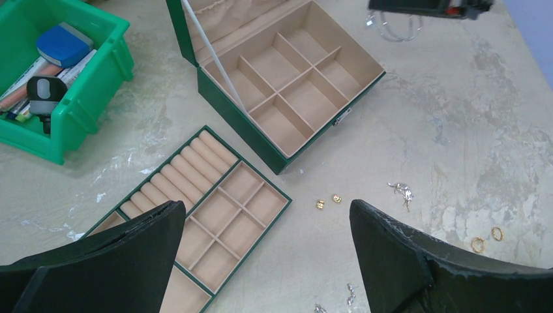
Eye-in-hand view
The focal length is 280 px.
What is the remaining forward travel for the fingers to reach the green plastic bin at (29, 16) in inches? Round it.

11 in

My fingers vs the green plastic bin: how far apart, left to right in inches? Round it.

Left by 11 in

